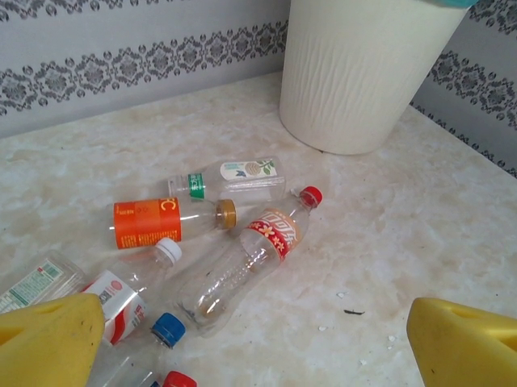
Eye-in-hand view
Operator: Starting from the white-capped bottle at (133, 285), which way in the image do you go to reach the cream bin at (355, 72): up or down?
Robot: Up.
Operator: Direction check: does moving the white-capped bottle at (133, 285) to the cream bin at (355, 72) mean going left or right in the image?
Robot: Right.
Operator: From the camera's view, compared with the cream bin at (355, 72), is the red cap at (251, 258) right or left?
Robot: Left.
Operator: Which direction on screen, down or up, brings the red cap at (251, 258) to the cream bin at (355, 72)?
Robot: Up.
